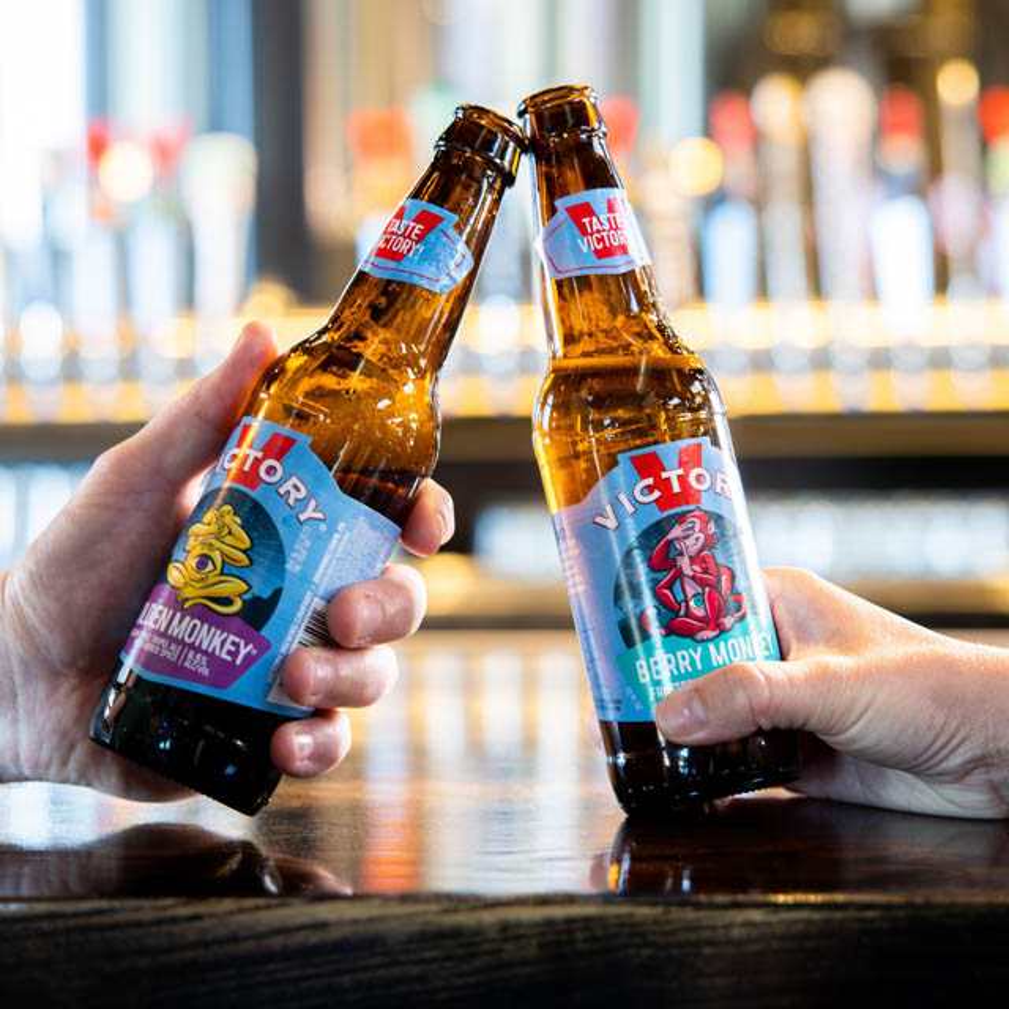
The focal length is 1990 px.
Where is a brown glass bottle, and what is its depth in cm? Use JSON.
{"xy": [582, 465], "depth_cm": 63.0}
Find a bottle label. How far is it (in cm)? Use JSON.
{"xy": [257, 571], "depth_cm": 59.2}
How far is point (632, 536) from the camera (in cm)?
58.2
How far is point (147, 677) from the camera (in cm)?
60.0
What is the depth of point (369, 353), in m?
0.676
